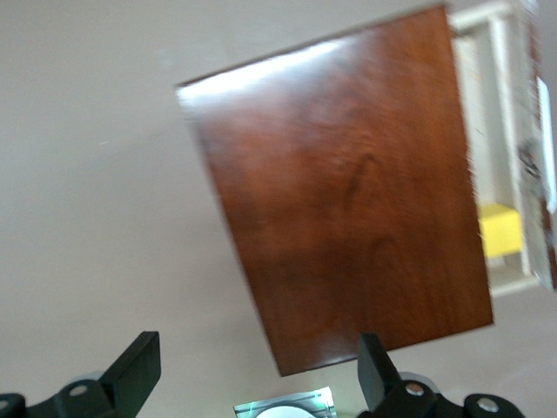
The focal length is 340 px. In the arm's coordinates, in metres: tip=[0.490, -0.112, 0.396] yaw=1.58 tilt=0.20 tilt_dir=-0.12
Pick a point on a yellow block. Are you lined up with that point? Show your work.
Yellow block: at (499, 221)
Going straight down, the gripper lands at: (275, 219)
Gap right in the picture ≈ 0.262 m
Gap up in the picture ≈ -0.021 m
Picture right, in the arm's axes = (cos(yaw), sin(yaw)) = (cos(1.58), sin(1.58)) = (-0.009, 1.000)
Picture up, in the arm's axes = (-sin(yaw), cos(yaw)) = (-1.000, -0.009)
Move = gap right · picture right + gap up · picture up = 0.262 · (-0.009, 1.000) + (-0.021) · (-1.000, -0.009) = (0.019, 0.262) m
Goal = tip + move = (0.490, -0.112) + (0.019, 0.262) = (0.509, 0.150) m
Distance to move = √(0.019² + 0.262²) = 0.263 m
Lined up (within 0.02 m)? 0.263 ≥ 0.02, so no
